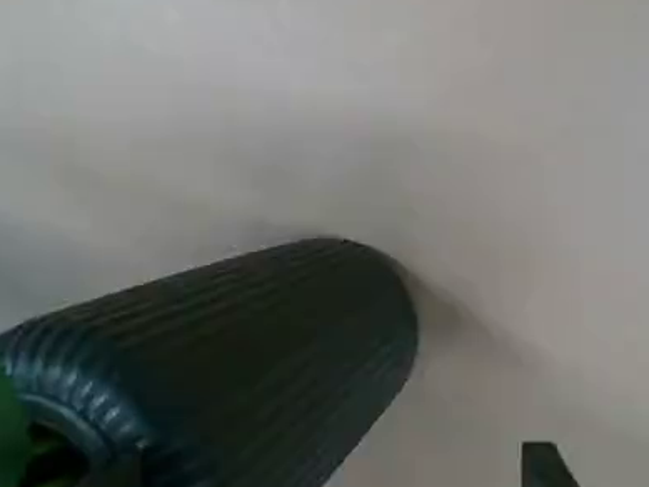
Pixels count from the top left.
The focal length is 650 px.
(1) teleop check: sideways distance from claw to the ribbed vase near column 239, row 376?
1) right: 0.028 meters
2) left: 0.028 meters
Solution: 2
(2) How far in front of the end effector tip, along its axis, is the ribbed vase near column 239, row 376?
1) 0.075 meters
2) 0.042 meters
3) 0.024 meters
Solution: 3
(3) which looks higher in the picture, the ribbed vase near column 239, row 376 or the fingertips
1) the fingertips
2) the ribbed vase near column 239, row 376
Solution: 2
